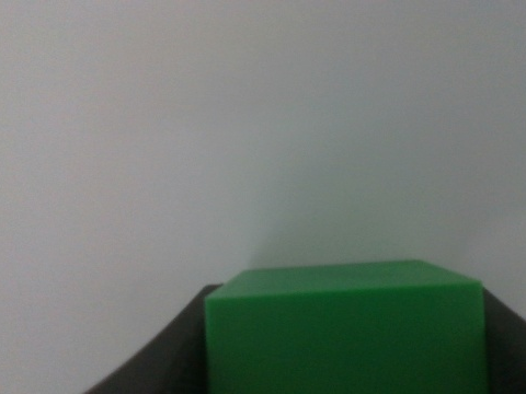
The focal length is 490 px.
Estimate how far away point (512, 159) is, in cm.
15.7
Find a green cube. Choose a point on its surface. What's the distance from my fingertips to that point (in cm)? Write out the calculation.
Where the fingertips would meet: at (349, 318), depth ≈ 11.9 cm
Green cube: at (354, 328), depth ≈ 9.7 cm
Ahead = object depth - fingertip depth = 9.7 - 11.9 = -2.2 cm
Right of the fingertips ≈ 0.0 cm
Down from the fingertips ≈ -0.3 cm
Total distance = √(ahead² + right² + down²) = √((-2.2)² + 0.0² + (-0.3)²) = 2.2 cm
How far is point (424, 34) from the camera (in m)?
0.158
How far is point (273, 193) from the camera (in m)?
0.152
